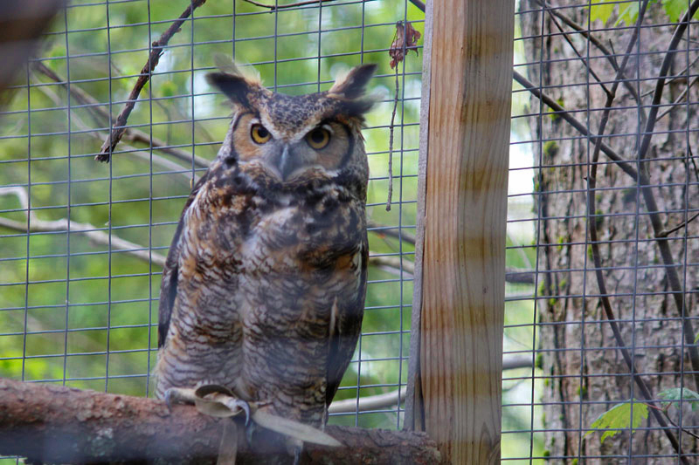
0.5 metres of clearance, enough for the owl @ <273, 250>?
Yes.
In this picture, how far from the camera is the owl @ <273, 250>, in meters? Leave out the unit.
1.21
